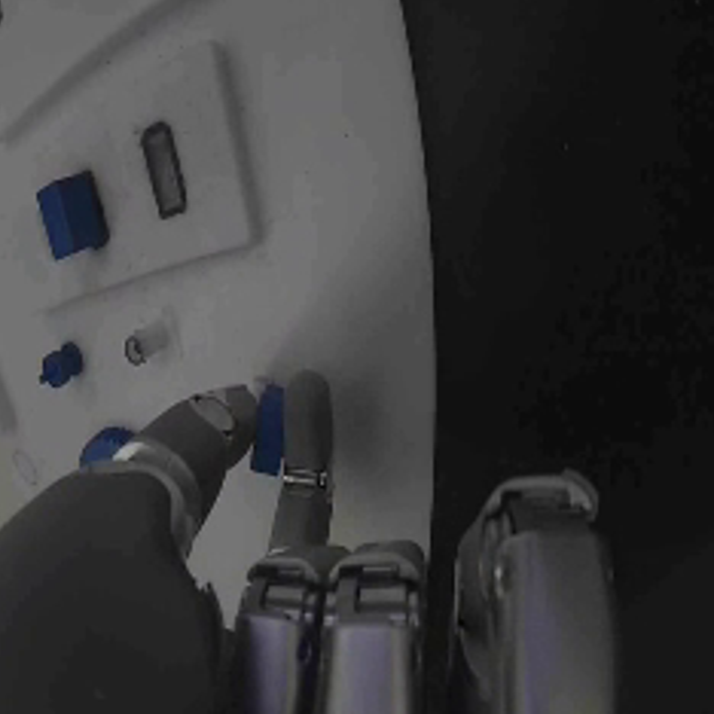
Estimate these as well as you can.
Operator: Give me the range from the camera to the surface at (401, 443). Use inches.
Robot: 5.8 inches
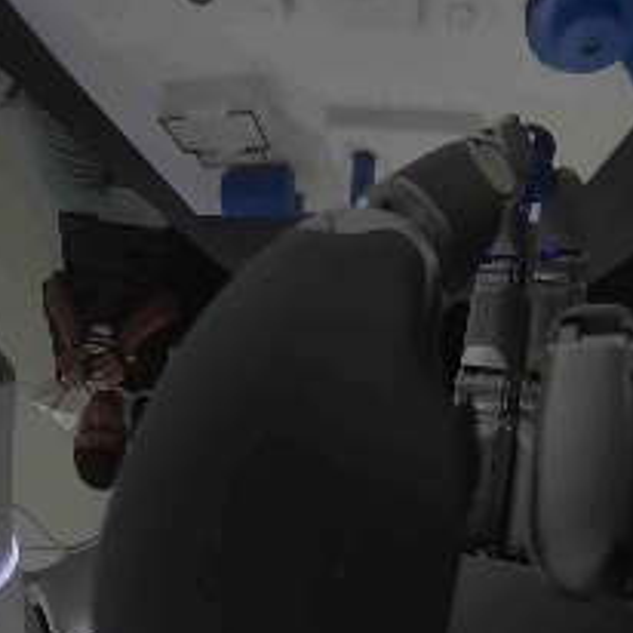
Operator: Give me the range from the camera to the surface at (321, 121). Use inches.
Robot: 11.1 inches
